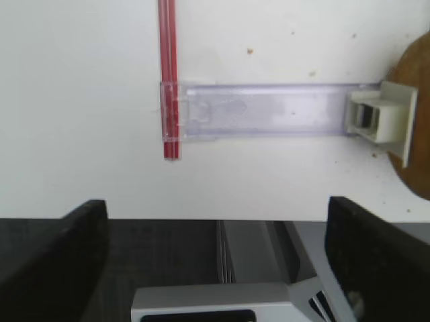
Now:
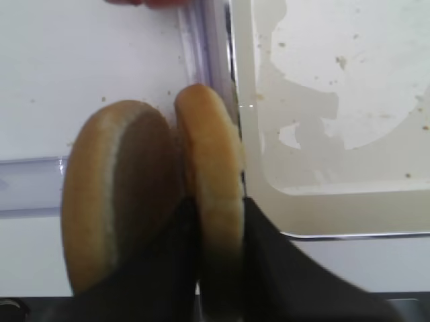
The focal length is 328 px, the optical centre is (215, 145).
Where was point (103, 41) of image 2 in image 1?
out of view
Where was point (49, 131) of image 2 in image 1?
[298, 62]
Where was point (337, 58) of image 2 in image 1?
out of view
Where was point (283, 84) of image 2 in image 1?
out of view
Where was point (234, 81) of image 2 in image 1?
out of view
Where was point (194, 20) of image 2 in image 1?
out of view
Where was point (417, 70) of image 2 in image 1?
out of view
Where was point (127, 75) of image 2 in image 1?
[377, 20]
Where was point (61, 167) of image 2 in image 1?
[297, 94]
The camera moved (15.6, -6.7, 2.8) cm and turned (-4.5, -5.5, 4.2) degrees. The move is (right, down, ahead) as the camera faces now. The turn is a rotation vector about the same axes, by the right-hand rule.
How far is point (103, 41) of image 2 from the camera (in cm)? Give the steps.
Match in image 1: out of view, so can't triangulate
Depth by eye ≈ 15.6 cm
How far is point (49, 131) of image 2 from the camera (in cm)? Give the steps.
Match in image 1: (298, 62)
Lens distortion: small
With the camera's turn undone = (298, 62) rotated by (4.5, 5.5, -4.2) degrees = (327, 24)
Parallax in x = 327 - 49 = 278 px
Pixels from centre = 327 - 215 = 112 px
Depth = (focal length * move right - pixels from centre * move ahead) / parallax = (328 * 15.6 - 112 * 2.8) / 278 = (5116.8 - 313.6) / 278 = 4803.2 / 278 = 17.3 cm
